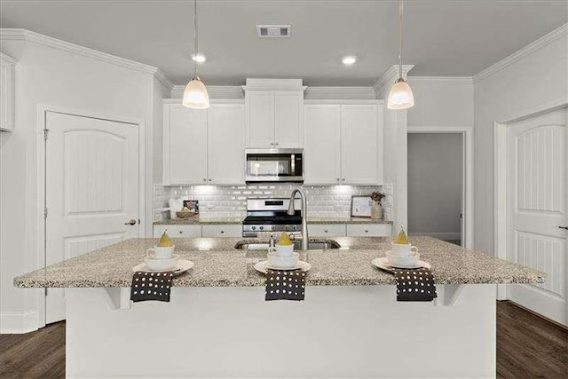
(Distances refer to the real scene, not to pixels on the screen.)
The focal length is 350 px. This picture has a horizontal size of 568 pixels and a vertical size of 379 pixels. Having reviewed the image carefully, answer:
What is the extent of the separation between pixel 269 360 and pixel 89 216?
264 centimetres

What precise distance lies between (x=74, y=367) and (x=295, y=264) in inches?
48.0

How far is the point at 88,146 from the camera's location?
11.4 feet

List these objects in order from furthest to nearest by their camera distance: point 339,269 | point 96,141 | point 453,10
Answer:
point 96,141, point 453,10, point 339,269

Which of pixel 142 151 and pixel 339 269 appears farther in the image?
pixel 142 151

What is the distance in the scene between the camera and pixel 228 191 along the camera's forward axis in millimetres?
4543

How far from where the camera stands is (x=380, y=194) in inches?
168

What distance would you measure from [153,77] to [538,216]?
4323 mm

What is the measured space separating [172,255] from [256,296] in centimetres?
48

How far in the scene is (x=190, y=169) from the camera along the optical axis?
4.25 m

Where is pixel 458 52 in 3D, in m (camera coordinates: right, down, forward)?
(1.77, -1.39, 3.50)

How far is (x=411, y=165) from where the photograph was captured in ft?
23.5

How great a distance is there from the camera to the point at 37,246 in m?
3.12

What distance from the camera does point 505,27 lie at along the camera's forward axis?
2988mm

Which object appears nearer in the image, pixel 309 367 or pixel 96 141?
pixel 309 367

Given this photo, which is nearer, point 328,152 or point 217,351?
point 217,351

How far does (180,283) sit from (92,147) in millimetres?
2735

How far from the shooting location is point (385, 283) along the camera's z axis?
54.3 inches

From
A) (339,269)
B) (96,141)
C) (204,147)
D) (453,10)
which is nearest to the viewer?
(339,269)

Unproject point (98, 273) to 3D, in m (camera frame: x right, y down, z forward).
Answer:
(-0.78, 0.36, 1.46)

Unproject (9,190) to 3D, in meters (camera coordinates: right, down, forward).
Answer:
(-2.44, 0.01, 3.07)

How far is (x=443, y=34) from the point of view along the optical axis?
121 inches

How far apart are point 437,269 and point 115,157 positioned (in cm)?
332
